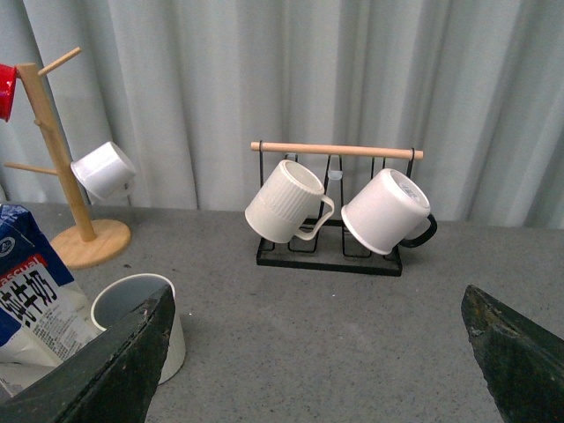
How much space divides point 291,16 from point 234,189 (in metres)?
0.32

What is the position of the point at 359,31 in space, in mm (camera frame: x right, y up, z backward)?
(121, 292, -552)

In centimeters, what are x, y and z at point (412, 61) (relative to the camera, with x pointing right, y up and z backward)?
(20.2, 23.9, -53.9)

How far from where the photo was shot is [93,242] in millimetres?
590

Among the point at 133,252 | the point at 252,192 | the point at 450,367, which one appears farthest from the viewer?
the point at 252,192

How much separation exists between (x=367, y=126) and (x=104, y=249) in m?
0.50

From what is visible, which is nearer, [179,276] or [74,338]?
[74,338]

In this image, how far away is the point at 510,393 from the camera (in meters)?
0.08

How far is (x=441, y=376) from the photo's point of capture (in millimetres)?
388

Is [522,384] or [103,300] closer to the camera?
[522,384]

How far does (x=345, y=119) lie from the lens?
0.61 metres

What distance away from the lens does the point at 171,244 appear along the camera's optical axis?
603 mm

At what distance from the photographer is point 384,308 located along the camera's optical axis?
47.7 cm

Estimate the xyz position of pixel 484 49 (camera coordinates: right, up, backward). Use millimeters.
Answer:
(308, 254, -531)

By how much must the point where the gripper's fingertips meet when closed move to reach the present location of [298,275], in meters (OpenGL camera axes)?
(0.016, -0.068, -0.435)

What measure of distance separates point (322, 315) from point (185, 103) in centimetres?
42.4

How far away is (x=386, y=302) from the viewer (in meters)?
0.49

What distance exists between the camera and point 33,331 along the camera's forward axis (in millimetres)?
248

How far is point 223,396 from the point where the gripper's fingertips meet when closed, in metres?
0.32

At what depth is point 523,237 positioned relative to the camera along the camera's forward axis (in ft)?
2.07

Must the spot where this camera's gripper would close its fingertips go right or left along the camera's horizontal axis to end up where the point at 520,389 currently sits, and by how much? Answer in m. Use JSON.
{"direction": "right", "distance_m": 0.045}

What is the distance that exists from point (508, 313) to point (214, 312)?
0.42 meters

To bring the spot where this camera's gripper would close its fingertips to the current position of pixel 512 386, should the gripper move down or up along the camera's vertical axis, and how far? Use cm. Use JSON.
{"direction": "down", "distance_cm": 1.7}

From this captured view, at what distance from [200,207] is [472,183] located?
1.736ft

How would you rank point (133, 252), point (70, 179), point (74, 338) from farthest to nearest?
point (133, 252) > point (70, 179) > point (74, 338)

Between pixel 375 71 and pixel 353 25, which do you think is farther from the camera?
pixel 375 71
